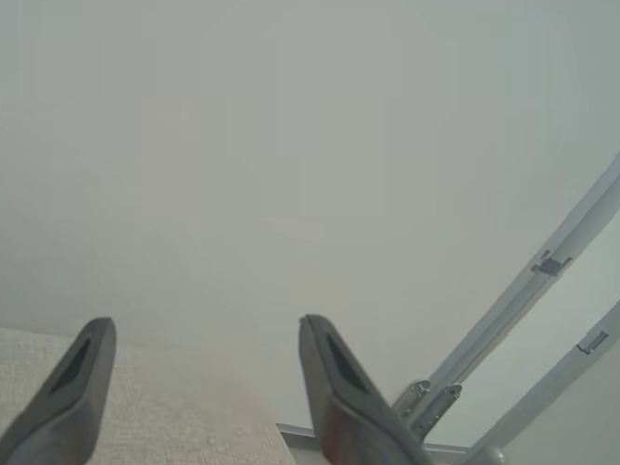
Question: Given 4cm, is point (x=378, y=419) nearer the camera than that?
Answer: nope

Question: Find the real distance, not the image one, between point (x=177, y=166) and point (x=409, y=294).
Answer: about 37.9cm

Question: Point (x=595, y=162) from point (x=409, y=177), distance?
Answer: about 25.3cm

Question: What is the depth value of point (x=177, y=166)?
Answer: about 49.8cm

